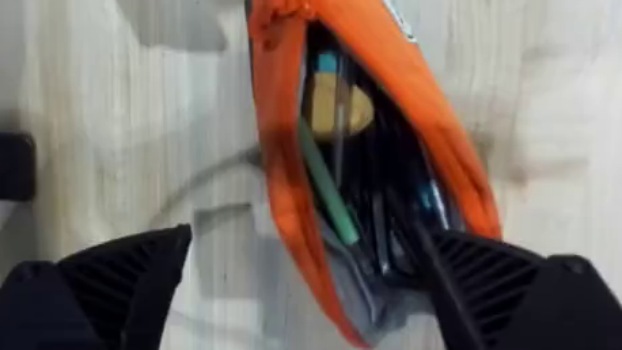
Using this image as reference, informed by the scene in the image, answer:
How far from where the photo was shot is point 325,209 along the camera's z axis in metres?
0.293

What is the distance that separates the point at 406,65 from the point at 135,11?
0.195 metres

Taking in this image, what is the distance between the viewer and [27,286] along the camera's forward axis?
134 millimetres

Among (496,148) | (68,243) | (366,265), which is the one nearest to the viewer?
(366,265)

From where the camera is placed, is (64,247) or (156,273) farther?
(64,247)

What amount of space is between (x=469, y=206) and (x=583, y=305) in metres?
0.108

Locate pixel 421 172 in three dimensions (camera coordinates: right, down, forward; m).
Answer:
(0.062, -0.001, 0.282)

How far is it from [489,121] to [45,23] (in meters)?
0.296

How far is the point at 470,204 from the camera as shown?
23.3cm

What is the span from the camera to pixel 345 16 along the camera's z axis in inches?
8.69

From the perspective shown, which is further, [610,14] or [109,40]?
[109,40]

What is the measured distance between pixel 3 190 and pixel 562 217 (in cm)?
37.4

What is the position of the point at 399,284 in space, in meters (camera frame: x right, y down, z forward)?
(0.054, 0.067, 0.303)

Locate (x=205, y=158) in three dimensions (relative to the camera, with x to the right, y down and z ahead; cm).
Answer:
(-7.1, -1.1, 33.3)

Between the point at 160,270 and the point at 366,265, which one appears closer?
the point at 160,270

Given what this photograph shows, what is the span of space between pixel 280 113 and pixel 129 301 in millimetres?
113

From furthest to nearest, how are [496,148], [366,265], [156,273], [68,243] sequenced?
[68,243] → [496,148] → [366,265] → [156,273]

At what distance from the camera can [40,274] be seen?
140 mm

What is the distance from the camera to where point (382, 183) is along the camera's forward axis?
295 mm

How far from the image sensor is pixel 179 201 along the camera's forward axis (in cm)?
33.8

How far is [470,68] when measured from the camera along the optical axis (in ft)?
1.021

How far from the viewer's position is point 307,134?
0.932 ft

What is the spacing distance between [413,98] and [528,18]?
13.3 cm
